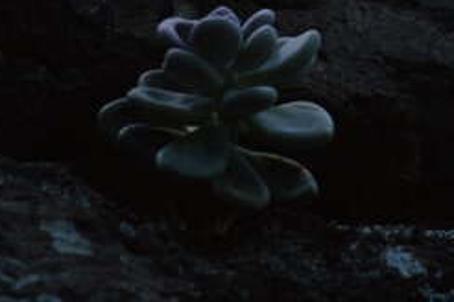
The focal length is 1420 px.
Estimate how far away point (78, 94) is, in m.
0.608
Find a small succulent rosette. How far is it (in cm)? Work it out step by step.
Location: (226, 109)
Edge pixels: (107, 104), (333, 133)
Span in pixels = √((333 - 107)² + (133 - 104)²) = 228 px
Actual span ≈ 8.8 cm
Depth = focal length · actual span / span in pixels = 1420 · 8.8 / 228 = 54.8 cm
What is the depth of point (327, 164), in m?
0.629
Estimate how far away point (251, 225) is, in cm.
57.9
